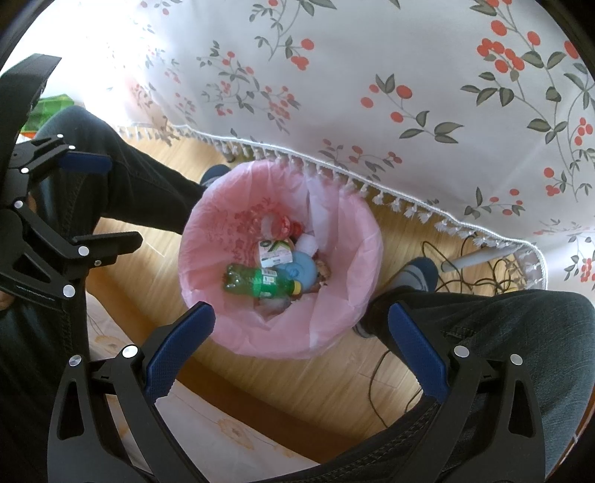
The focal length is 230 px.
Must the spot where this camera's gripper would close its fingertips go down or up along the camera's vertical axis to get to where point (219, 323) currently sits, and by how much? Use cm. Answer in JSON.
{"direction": "down", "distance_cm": 8.2}

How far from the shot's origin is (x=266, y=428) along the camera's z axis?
327 mm

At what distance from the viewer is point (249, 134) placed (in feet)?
0.97

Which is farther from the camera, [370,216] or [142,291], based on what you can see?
[142,291]

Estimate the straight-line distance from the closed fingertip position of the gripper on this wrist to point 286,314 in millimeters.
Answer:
251

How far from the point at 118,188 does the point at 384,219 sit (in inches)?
23.77

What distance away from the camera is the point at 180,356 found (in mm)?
79

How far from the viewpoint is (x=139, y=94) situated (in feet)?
1.05

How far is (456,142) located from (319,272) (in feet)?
1.34

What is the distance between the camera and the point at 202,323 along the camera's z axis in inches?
3.85

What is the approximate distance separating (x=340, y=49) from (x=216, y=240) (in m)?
0.35

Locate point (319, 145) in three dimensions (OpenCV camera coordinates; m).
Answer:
(0.027, -0.110, 0.241)

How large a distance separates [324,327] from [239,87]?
312 mm

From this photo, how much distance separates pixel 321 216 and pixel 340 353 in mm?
361

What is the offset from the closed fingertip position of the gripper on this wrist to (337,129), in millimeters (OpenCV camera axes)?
(39, -146, 70)

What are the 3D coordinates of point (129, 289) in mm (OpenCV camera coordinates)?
(-564, 158, 617)

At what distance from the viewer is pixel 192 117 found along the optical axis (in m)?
0.30

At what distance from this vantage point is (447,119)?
0.384ft

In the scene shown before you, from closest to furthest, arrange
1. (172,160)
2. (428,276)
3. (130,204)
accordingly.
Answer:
(130,204) < (428,276) < (172,160)

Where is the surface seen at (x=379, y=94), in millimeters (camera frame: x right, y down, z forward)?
(62, -109, 135)

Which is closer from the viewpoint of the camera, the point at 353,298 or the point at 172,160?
the point at 353,298

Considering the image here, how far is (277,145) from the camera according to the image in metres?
0.29

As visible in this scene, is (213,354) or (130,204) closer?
(130,204)

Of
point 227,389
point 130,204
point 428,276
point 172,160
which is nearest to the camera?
point 130,204

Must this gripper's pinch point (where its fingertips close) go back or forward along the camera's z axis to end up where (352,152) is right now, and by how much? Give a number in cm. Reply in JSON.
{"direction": "forward", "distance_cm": 9.2}

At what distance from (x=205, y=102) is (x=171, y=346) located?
30.5 cm

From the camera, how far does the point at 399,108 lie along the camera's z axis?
0.447 ft
